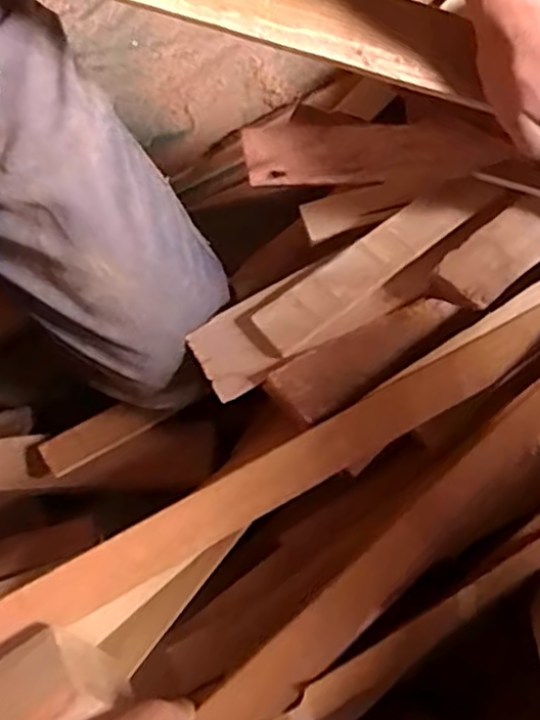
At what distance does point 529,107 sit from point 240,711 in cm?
48.7

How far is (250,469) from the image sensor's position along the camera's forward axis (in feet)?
1.69

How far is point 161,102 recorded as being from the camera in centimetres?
77.9

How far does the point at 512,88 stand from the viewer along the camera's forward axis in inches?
17.47

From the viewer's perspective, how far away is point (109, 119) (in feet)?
1.74

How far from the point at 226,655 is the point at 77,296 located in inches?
12.40

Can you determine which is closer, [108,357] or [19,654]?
[19,654]

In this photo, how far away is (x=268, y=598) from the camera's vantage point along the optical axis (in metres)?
0.58

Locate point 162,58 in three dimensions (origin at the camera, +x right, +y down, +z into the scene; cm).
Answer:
(-12.0, -35.2, 78.3)

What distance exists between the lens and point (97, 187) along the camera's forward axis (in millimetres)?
509

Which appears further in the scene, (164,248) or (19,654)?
(164,248)

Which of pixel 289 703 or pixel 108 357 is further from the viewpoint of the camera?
pixel 108 357

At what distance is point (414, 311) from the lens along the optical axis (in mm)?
562

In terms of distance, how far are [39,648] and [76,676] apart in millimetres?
33

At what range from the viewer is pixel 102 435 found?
62.3 centimetres

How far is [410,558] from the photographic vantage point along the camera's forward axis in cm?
51.6

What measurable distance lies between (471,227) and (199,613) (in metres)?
0.39

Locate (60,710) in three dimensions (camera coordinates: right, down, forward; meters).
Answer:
(-0.126, 0.217, 0.454)

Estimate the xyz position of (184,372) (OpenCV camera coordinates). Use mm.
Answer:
(-65, 8, 563)

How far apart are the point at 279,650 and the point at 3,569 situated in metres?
0.24

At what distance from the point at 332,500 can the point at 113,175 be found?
0.32 metres
